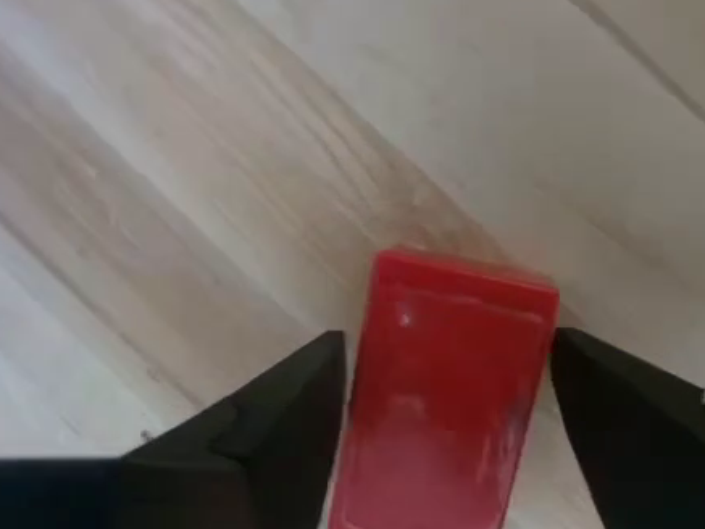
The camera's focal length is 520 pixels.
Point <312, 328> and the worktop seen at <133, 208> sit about 5.1 cm from each other.
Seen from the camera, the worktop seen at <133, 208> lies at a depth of 12.8 cm.
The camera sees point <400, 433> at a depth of 10.1 cm.
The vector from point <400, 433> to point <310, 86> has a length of 7.4 cm.
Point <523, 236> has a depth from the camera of 10.6 cm.
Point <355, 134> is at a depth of 11.2 cm.
